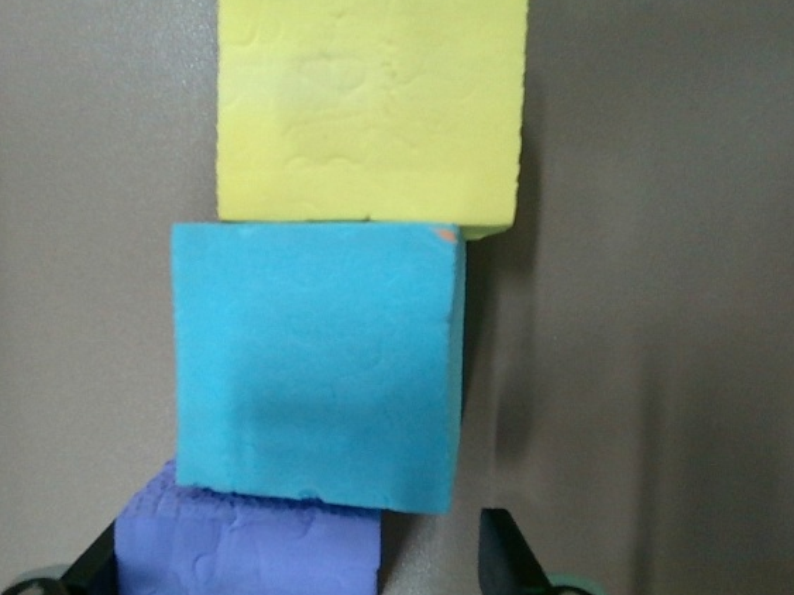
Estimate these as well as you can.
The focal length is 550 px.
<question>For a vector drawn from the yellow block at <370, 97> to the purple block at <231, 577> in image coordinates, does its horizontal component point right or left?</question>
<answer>Left</answer>
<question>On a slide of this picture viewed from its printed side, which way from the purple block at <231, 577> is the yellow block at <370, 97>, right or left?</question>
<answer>Right</answer>
